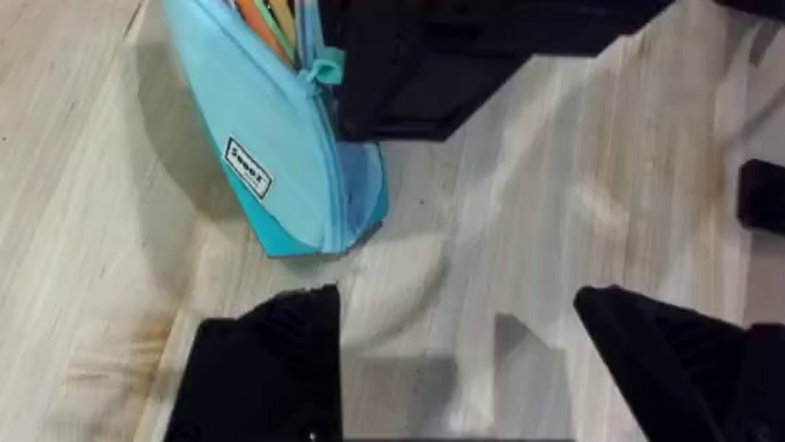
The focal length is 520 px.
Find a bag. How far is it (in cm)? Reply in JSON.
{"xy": [305, 177], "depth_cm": 24.6}
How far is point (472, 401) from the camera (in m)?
0.286
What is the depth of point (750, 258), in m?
0.322
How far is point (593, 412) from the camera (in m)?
0.289
